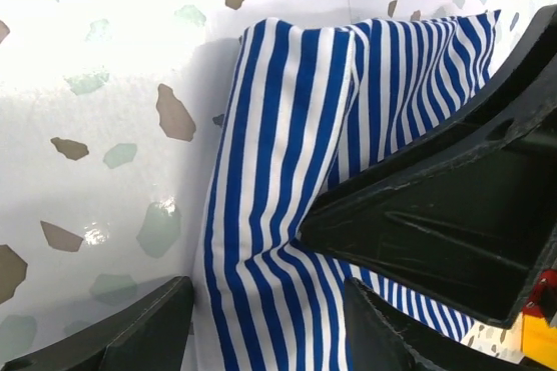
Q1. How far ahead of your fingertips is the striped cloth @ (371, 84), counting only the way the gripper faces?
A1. 7.7 centimeters

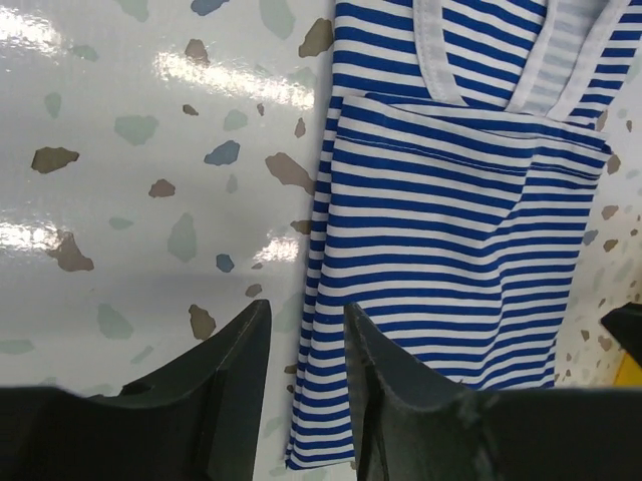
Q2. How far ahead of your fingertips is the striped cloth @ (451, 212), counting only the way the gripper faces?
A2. 7.3 centimeters

